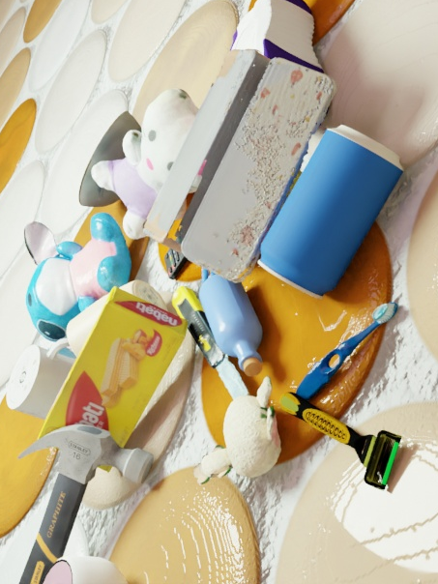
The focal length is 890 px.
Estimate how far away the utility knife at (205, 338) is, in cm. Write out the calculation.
Edges: (178, 288), (238, 397)
Physical size parallel to the image plane ≈ 13.2 cm
Size in pixels = sqrt((238 - 178)^2 + (397 - 288)^2) = 124 px
Depth = focal length * physical size / size in pixels = 890 * 13.2 / 124 = 94.7 cm
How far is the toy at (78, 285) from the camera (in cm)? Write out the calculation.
Edges: (46, 227), (46, 340)
Physical size parallel to the image plane ≈ 15.5 cm
Size in pixels = 340 - 227 = 113 px
Depth = focal length * physical size / size in pixels = 890 * 15.5 / 113 = 122.1 cm
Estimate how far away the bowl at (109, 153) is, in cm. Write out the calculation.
Edges: (124, 111), (95, 207)
Physical size parallel to the image plane ≈ 14.3 cm
Size in pixels = sqrt((124 - 95)^2 + (207 - 111)^2) = 100 px
Depth = focal length * physical size / size in pixels = 890 * 14.3 / 100 = 127.3 cm
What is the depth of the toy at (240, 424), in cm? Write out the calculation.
Edges: (268, 377), (215, 477)
Physical size parallel to the image plane ≈ 10.2 cm
Size in pixels = sqrt((268 - 215)^2 + (477 - 377)^2) = 113 px
Depth = focal length * physical size / size in pixels = 890 * 10.2 / 113 = 80.3 cm
